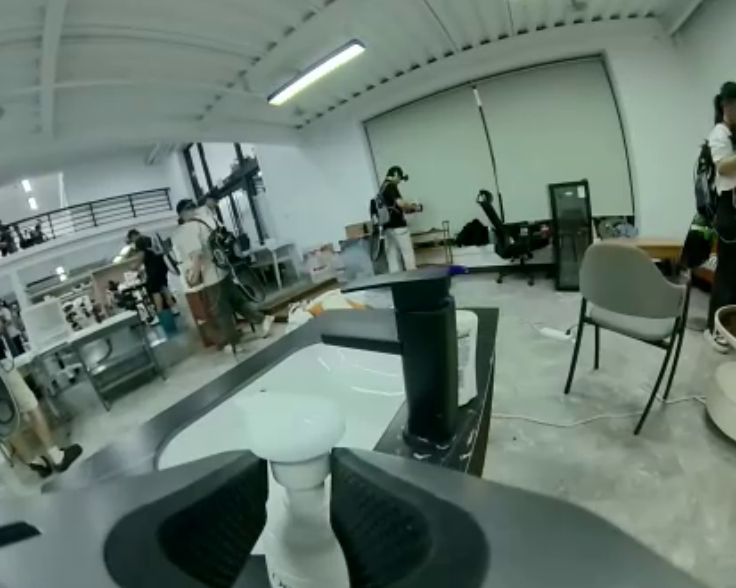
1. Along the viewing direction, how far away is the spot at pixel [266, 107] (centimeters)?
approximately 325 centimeters
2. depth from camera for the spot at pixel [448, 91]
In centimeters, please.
approximately 352 centimeters
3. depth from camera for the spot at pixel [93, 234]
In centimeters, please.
approximately 319 centimeters
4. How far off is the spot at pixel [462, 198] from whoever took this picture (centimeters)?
approximately 395 centimeters
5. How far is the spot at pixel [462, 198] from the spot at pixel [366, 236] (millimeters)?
approximately 1517 millimeters
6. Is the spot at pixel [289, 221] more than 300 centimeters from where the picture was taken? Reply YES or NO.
YES
